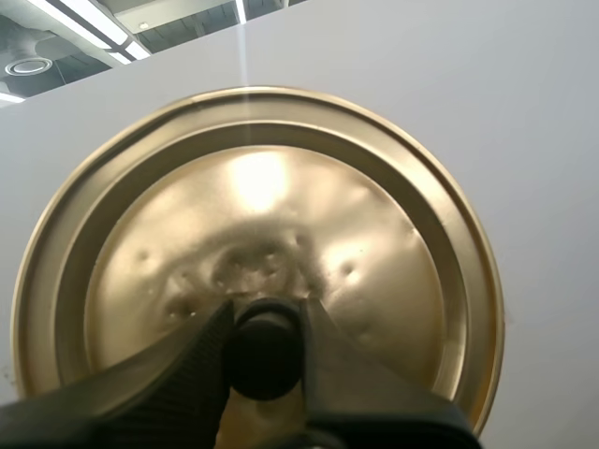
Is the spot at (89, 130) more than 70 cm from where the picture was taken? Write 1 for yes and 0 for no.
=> 0
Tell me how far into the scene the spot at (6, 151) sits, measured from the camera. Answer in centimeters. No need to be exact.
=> Roughly 28 cm from the viewpoint.
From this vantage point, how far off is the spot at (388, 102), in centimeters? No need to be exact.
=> Its depth is about 29 cm.
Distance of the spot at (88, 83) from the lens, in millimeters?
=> It's about 279 mm away.
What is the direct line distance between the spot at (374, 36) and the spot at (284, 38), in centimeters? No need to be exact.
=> The distance is about 7 cm.
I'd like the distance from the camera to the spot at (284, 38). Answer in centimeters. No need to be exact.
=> Estimated at 29 cm.
